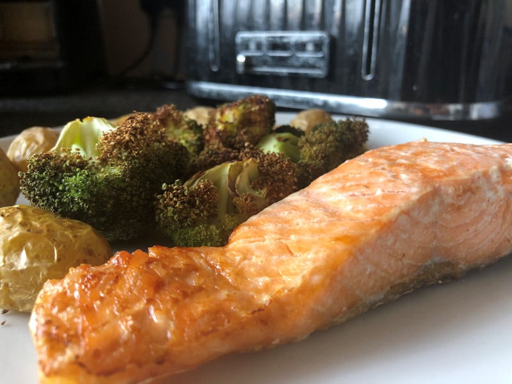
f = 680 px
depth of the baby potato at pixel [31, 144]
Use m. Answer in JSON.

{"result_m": 0.304}

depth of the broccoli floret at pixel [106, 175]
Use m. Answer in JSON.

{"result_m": 0.256}

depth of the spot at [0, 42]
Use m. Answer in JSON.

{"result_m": 0.451}

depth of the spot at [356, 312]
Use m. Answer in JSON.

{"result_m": 0.228}

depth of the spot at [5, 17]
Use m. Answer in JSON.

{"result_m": 0.449}

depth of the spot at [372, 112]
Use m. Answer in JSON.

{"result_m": 0.385}

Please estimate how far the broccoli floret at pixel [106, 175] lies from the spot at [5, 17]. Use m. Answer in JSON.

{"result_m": 0.247}

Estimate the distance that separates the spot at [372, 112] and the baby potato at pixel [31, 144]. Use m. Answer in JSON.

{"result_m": 0.187}

